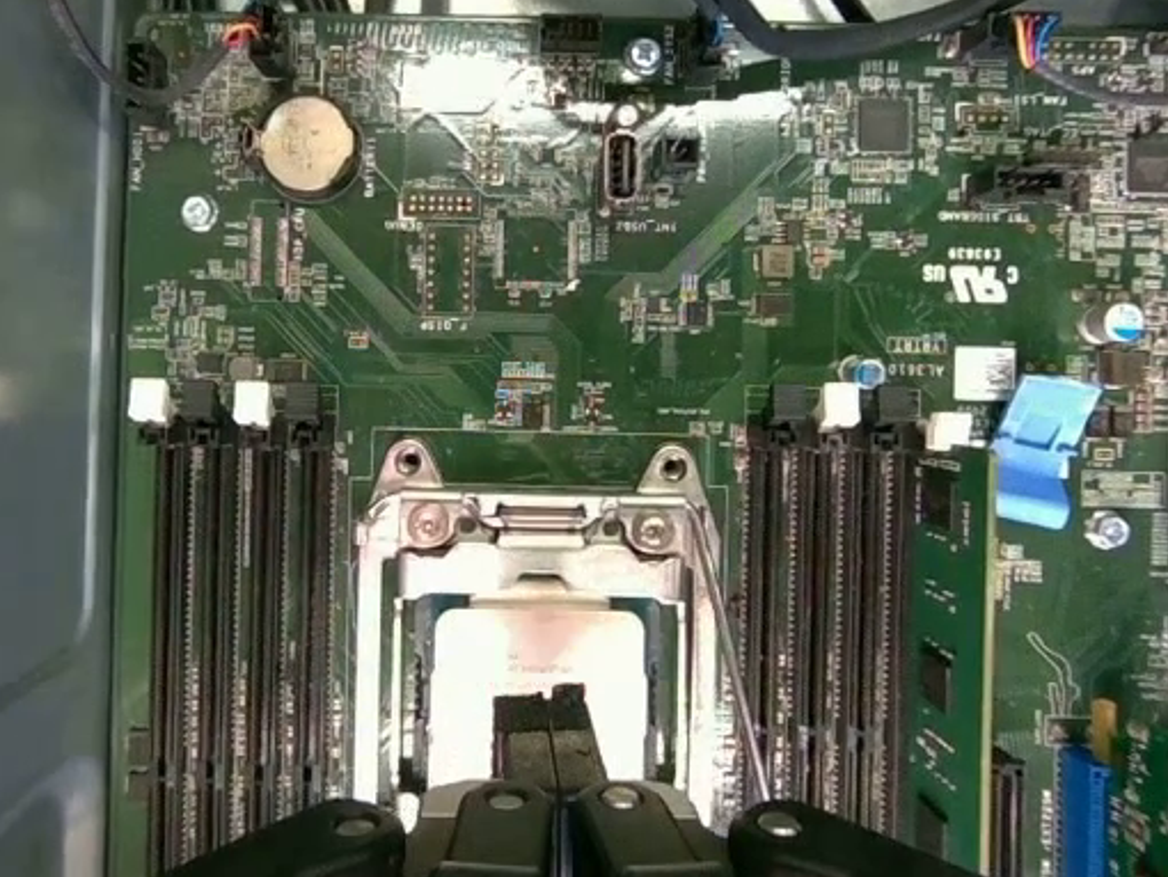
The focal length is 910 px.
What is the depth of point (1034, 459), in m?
0.188
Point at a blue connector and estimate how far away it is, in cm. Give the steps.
Position in the image: (1036, 443)
Edge pixels: (1020, 520), (1056, 378)
Span in the image = sqrt((1056 - 1020)^2 + (520 - 378)^2) = 146 px
Physical span: about 3.0 cm
Distance = focal length * physical span / span in the image = 910 * 3.0 / 146 = 18.7 cm
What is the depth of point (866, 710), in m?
0.187
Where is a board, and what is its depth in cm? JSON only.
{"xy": [823, 220], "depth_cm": 19.3}
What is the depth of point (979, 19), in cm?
19.0
